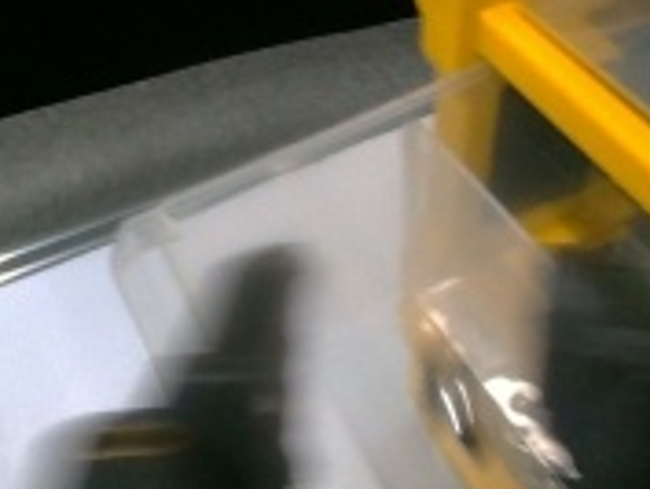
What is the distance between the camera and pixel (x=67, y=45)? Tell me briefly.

Measured from the camera, pixel (x=67, y=45) is 1.008 m away.

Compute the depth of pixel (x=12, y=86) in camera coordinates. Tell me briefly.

Looking through the camera, pixel (x=12, y=86) is about 1.037 m away.

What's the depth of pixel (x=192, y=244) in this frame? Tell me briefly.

Pixel (x=192, y=244) appears at a camera distance of 0.189 m.

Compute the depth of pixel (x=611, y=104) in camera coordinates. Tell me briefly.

Along the camera's viewing axis, pixel (x=611, y=104) is 0.167 m out.

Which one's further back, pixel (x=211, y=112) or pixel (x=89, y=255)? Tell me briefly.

In this photo, of pixel (x=211, y=112) and pixel (x=89, y=255), the more distant one is pixel (x=211, y=112).

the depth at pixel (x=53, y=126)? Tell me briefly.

Pixel (x=53, y=126) appears at a camera distance of 1.409 m.

